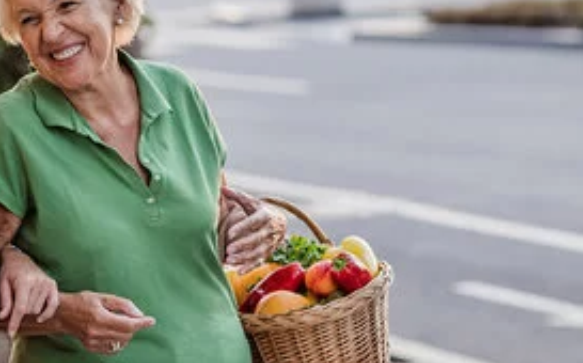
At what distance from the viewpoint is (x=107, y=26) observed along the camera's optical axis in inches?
148

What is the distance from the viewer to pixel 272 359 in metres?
3.94

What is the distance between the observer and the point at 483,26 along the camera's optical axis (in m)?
26.4

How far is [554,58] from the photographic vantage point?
22986 mm

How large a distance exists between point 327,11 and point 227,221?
91.5 feet

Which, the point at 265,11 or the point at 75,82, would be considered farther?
the point at 265,11

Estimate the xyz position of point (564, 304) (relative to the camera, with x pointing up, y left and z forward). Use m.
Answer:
(-0.59, -1.31, 9.99)

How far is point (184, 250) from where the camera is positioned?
3.77 meters

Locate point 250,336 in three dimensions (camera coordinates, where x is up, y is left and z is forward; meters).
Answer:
(-0.29, 0.08, 3.93)

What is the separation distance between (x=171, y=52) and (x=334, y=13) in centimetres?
568

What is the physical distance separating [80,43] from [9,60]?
558 centimetres

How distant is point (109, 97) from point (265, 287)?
1.68ft

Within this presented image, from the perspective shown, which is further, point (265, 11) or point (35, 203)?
point (265, 11)

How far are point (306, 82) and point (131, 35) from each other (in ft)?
58.8

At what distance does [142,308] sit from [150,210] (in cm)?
18

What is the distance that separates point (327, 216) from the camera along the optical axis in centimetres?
1284

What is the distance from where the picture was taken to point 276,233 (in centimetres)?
409

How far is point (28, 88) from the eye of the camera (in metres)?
3.81

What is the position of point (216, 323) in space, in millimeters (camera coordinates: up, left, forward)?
(-260, 137, 3798)

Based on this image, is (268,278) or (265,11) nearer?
(268,278)

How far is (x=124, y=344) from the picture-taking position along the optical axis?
3.66 metres
